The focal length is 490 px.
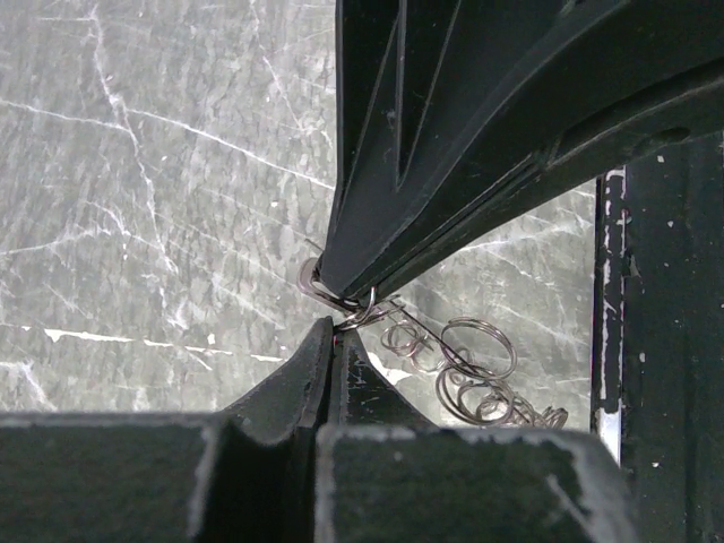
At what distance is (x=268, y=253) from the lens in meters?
0.362

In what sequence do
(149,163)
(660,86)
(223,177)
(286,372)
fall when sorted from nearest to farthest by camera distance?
(660,86) < (286,372) < (223,177) < (149,163)

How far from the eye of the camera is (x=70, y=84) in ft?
1.669

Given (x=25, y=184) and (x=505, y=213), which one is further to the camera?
(x=25, y=184)

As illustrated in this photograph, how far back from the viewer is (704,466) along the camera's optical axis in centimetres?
23.8

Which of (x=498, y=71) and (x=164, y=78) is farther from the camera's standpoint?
(x=164, y=78)

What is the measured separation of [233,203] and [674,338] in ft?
1.021

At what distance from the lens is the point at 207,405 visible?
1.127 ft

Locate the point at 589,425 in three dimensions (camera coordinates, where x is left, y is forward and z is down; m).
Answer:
(-0.123, 0.262, 0.083)

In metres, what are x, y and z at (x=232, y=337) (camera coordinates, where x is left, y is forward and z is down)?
(0.094, 0.352, 0.048)

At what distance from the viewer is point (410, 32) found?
9.6 cm

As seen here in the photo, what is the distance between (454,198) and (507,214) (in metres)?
0.015

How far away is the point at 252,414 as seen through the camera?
0.080 metres

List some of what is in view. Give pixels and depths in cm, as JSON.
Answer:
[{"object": "black base rail", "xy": [672, 339], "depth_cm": 25.8}]

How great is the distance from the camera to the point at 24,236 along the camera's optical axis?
0.464m

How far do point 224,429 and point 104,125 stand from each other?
51.9 cm

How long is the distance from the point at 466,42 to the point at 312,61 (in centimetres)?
34.0

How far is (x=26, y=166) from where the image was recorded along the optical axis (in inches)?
19.46
